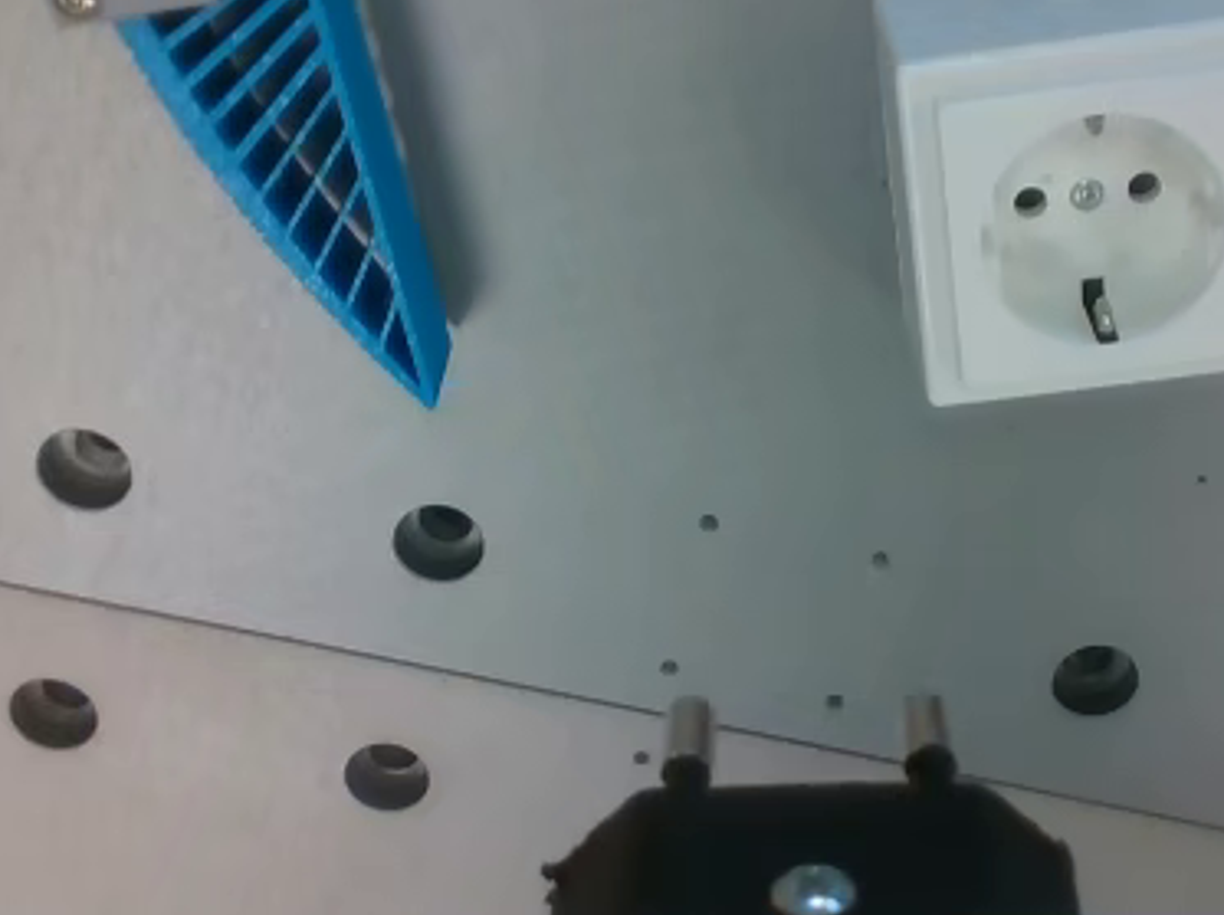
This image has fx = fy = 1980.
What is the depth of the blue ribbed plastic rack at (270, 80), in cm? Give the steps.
Real size ~ 3.5 cm
Edges: (155, 88), (361, 32)
Size in pixels = sqrt((361 - 155)**2 + (88 - 32)**2) = 213 px
Distance from the camera = focal length * real size / size in pixels = 1980 * 3.5 / 213 = 32.5 cm
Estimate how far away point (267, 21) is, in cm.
32.5
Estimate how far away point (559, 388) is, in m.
0.388
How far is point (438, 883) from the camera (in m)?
0.446
